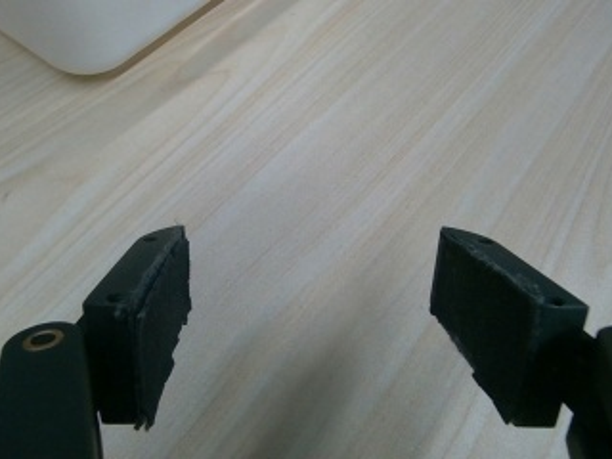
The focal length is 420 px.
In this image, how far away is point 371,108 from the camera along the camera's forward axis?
181 mm

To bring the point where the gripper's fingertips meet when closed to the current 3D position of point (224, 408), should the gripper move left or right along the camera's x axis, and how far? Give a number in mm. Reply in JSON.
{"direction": "left", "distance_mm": 25}

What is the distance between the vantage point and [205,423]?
4.58 inches

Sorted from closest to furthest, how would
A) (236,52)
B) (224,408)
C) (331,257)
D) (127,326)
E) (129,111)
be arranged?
(127,326), (224,408), (331,257), (129,111), (236,52)

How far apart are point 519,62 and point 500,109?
3.6 cm

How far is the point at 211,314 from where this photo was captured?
0.432 feet

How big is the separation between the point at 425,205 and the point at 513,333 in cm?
8.7

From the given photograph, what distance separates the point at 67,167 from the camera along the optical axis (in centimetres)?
15.4

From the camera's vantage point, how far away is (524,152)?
17.6 cm

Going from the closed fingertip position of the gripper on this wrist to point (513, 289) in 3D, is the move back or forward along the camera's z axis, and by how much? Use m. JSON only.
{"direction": "back", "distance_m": 0.037}

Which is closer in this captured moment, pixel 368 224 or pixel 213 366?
pixel 213 366

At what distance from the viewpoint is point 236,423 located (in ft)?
0.385

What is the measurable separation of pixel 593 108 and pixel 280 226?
15.2 centimetres

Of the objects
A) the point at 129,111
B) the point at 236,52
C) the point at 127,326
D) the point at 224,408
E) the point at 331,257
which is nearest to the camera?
the point at 127,326

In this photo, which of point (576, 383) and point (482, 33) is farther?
point (482, 33)

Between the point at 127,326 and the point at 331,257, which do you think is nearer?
the point at 127,326

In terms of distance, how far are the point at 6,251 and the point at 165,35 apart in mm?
123

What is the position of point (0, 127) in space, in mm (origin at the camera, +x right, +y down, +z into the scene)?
(-126, -42, 161)

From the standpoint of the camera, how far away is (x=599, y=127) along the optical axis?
186mm

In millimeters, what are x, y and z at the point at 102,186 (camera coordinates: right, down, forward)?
(-77, -16, 151)

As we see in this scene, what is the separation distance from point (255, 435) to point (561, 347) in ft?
0.268

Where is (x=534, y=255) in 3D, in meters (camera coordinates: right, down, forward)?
(0.080, 0.009, 0.153)

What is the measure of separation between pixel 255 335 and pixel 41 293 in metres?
0.072

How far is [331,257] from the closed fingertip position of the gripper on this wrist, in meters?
0.033

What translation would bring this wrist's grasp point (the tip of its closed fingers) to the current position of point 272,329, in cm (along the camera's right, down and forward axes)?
(-1.2, 2.5, 1.8)

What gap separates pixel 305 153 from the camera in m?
0.166

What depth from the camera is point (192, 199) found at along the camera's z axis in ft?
0.498
